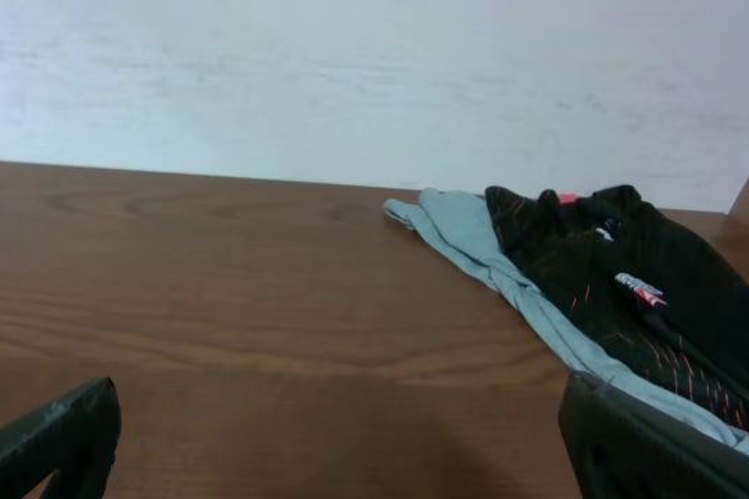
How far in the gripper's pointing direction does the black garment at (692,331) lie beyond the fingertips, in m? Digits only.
0.21
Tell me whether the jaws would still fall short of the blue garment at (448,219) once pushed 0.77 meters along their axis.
no
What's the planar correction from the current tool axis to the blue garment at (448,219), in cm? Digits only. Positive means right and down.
12, 11
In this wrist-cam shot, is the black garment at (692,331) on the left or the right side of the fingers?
right
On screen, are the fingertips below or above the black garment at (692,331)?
below
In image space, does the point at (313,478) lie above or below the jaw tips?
below
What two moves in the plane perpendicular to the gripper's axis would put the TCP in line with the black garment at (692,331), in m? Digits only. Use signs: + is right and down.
0.27, 0.13
